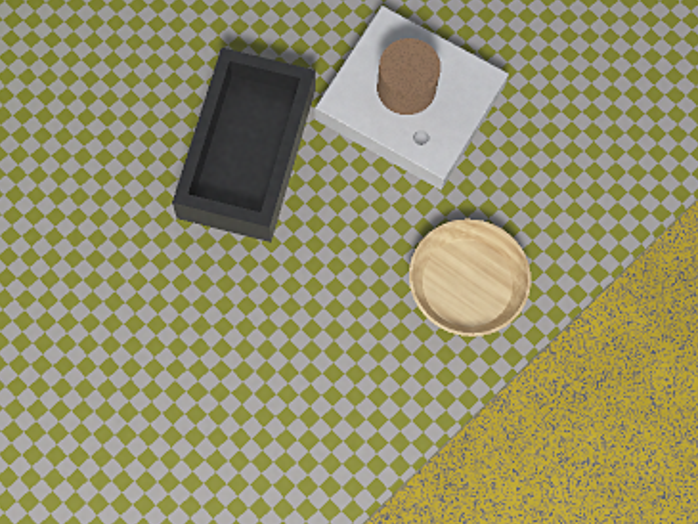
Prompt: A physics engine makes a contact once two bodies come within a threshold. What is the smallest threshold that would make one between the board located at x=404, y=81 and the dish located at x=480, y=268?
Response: approx. 2.5 centimetres

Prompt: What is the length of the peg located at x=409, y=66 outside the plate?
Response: approx. 2.8 centimetres

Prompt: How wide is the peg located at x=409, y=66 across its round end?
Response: approx. 3.4 centimetres

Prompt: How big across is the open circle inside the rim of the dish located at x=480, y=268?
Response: approx. 6.3 centimetres

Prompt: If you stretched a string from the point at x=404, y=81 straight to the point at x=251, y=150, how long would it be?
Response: approx. 9.8 centimetres

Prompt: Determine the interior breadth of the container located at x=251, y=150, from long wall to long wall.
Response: approx. 4.2 centimetres

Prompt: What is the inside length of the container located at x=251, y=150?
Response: approx. 8.3 centimetres

